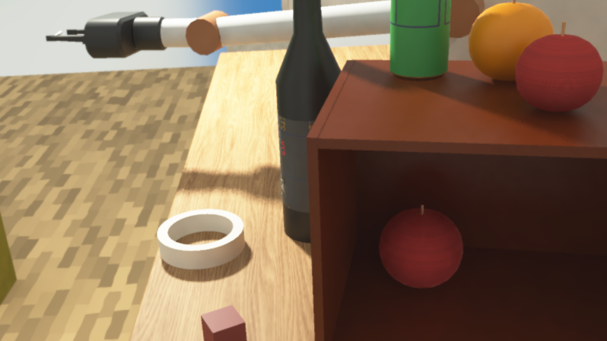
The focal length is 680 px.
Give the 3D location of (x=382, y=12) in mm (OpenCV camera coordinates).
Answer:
(98, -198, 856)

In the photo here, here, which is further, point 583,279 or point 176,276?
point 176,276

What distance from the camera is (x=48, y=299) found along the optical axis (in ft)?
7.697

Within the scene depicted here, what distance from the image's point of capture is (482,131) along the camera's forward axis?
49.6 cm

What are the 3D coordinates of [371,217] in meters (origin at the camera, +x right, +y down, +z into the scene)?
(0.076, 0.053, 0.763)

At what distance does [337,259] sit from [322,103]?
181mm

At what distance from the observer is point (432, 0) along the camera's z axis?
58.7 cm

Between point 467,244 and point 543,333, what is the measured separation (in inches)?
6.29

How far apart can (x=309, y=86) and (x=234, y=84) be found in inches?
27.88

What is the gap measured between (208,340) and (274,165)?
16.80 inches

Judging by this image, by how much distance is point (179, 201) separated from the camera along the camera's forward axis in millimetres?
907

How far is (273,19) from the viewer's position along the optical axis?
0.930 metres

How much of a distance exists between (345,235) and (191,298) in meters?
0.172

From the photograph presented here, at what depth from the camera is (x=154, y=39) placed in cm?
99.1

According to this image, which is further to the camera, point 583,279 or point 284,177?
point 284,177

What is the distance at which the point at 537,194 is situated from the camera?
28.14 inches

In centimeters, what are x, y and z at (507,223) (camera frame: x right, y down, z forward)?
(21.9, 5.7, 73.5)

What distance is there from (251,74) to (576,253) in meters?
0.892

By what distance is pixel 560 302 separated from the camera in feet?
2.144

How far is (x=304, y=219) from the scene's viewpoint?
2.561 feet
